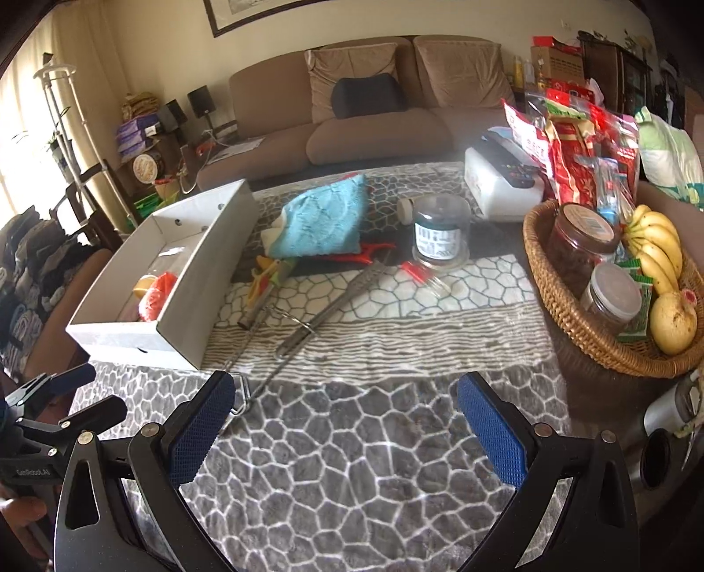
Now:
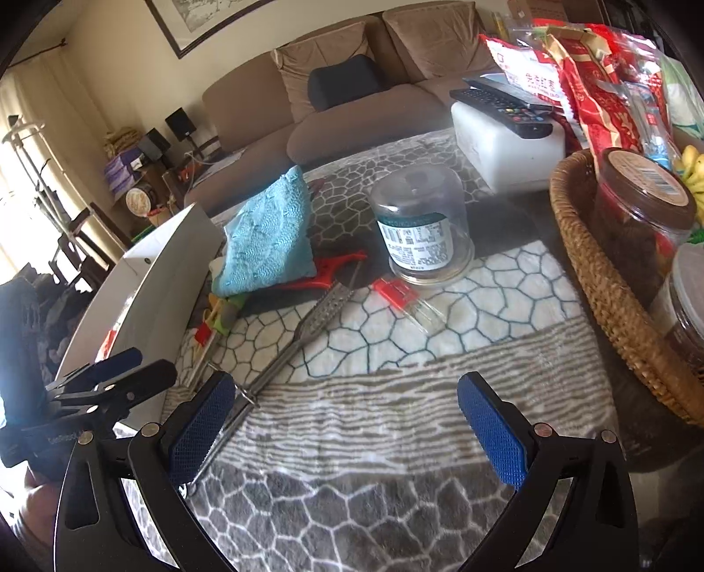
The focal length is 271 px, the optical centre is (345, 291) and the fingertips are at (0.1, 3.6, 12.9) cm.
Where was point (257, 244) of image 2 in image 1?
[323, 223]
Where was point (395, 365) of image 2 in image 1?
[418, 314]
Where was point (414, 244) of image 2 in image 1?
[437, 241]
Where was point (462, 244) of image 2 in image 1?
[463, 247]
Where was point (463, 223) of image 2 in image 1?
[467, 235]
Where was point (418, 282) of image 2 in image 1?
[432, 267]
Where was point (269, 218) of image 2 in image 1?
[334, 206]
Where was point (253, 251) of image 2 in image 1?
[319, 227]
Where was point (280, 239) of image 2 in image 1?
[342, 222]
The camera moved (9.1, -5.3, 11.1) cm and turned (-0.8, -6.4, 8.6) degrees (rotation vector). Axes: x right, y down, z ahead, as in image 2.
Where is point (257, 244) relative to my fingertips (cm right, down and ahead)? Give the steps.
In image 1: (323, 223)
Lens distortion: small
Without the rotation = (323, 223) rotated by (0.8, 6.4, -8.6) degrees = (343, 221)
Shift in x = 343 - 257 = 86 px
Pixels from centre = 343 - 345 = -2 px
Depth = (focal length * move right - pixels from centre * move ahead) / shift = (271 * 9.1 - (-2) * 11.1) / 86 = (2466.1 - (-22.2)) / 86 = 2488.3 / 86 = 28.9 cm
Right of the camera: about -9.9 cm
Down from the camera: about -5.3 cm
Offset = (right, down, depth) - fingertips = (-9.9, -5.3, 28.9) - (0.1, 3.6, 12.9) = (-10.0, -8.9, 16.0) cm
Is that point where the fingertips would close? no
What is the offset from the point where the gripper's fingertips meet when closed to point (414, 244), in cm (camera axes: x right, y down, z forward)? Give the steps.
In image 1: (437, 241)
Lens distortion: too large to triangulate
Estimated depth: about 21.4 cm
Right of the camera: about 5.6 cm
Down from the camera: about -3.8 cm
Offset = (right, down, depth) - fingertips = (5.6, -3.8, 21.4) - (0.1, 3.6, 12.9) = (5.5, -7.4, 8.5) cm
Is that point where the fingertips would close? no
